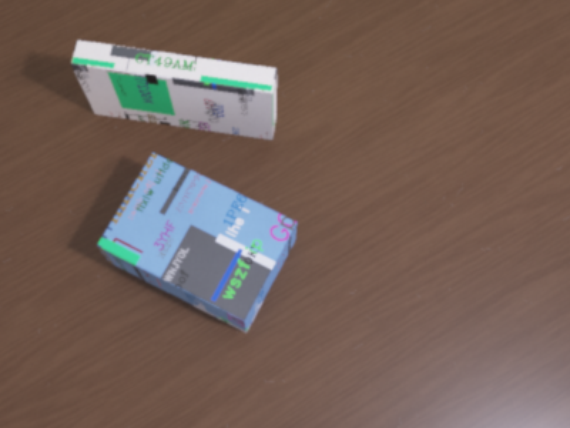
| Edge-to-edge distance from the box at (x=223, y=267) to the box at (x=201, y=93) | 3.7 centimetres |
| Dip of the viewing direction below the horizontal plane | 72 deg |
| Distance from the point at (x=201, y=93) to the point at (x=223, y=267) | 11.0 centimetres |
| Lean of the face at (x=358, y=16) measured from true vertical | 90 deg |
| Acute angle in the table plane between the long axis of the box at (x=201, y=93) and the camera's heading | 84 deg |
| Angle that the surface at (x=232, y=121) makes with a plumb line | 0 deg |
